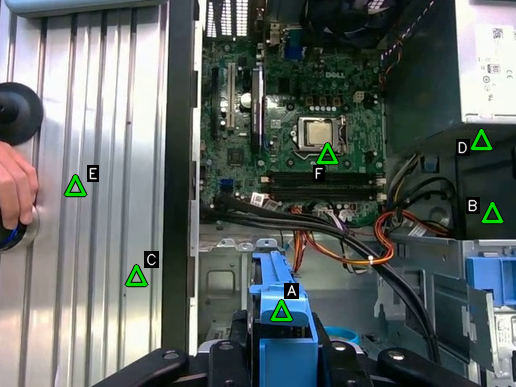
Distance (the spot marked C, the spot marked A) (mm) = 348
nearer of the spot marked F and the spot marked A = spot marked A
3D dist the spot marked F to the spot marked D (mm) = 168
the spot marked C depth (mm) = 410
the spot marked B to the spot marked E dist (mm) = 515
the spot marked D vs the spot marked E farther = spot marked E
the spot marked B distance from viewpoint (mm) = 364
